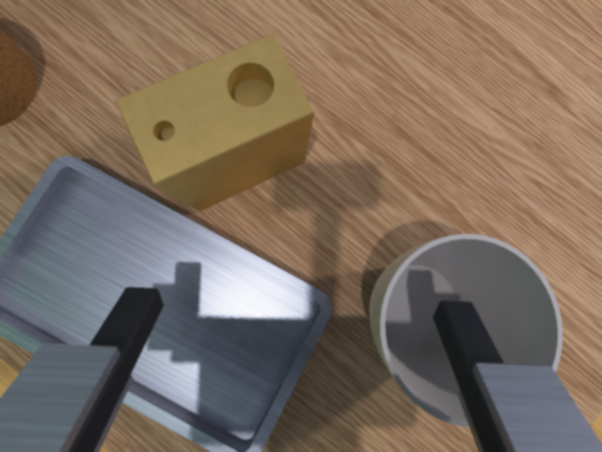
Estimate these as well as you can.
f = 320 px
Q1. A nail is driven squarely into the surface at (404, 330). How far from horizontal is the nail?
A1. ~90°.

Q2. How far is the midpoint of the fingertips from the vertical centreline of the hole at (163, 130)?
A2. ~3.2 inches.

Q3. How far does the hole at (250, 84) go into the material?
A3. ~0.4 inches.

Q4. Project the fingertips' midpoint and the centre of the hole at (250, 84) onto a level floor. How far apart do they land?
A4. ~3.4 inches.

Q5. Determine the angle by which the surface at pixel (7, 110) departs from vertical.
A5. ~7°.

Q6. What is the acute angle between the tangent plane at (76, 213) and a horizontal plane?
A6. ~0°.

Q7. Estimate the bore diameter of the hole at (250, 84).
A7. ~0.7 inches.

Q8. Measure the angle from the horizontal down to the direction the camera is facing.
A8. ~83°.

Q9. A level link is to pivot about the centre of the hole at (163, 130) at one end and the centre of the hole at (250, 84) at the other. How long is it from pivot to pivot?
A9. ~1.5 inches.

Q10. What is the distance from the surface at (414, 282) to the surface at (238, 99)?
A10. ~5.1 inches.

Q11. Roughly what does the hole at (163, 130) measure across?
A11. ~0.3 inches.

